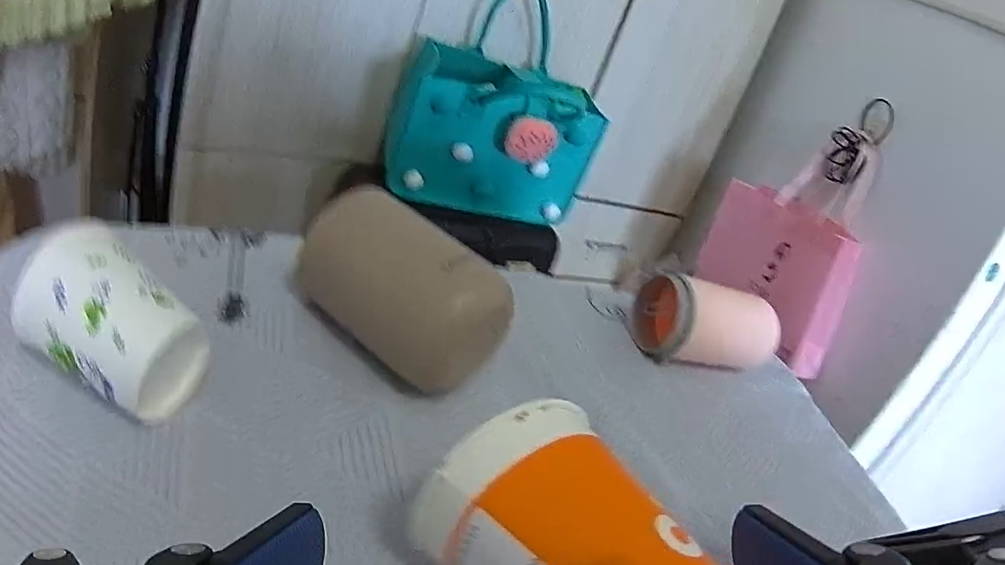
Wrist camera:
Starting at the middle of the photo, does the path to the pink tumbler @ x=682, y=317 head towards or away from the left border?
away from
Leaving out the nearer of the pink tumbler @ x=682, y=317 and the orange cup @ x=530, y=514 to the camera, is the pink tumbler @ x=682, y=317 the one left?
yes
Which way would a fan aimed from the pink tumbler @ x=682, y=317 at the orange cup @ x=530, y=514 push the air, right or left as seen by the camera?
left
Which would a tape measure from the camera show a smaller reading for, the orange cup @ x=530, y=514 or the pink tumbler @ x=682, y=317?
the orange cup
